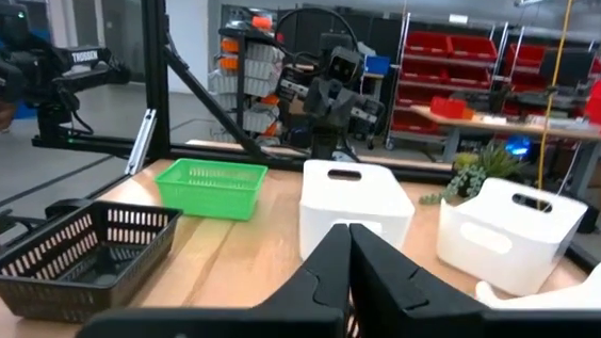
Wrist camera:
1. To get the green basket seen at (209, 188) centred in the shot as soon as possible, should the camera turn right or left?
left
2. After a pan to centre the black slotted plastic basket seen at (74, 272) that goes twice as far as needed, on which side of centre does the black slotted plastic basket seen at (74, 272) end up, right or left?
right
